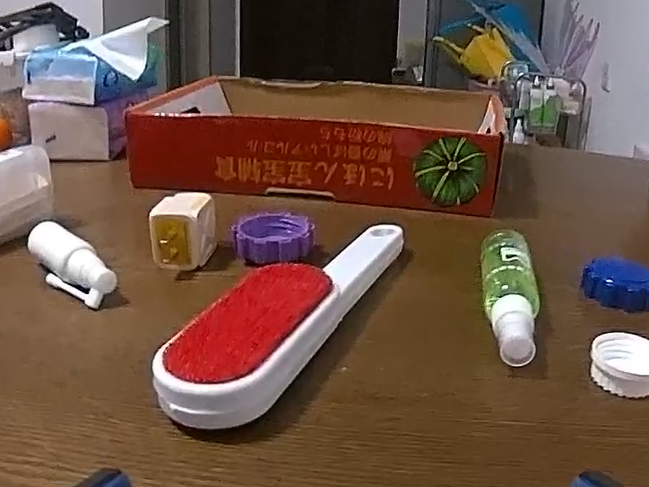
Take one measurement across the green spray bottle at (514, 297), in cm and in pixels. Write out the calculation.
Actual size ≈ 3.2 cm
Opposite edges: (483, 303), (539, 293)
Apparent size = √((539 - 483)² + (303 - 293)²) = 57 px
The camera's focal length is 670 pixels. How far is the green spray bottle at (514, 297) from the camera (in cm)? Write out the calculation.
Depth = focal length × actual size / apparent size = 670 × 3.2 / 57 = 37.6 cm
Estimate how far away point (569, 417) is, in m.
0.30
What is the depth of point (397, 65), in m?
4.59
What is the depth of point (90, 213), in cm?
52.2
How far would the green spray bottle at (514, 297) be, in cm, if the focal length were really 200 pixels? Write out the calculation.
Depth = focal length × actual size / apparent size = 200 × 3.2 / 57 = 11.2 cm
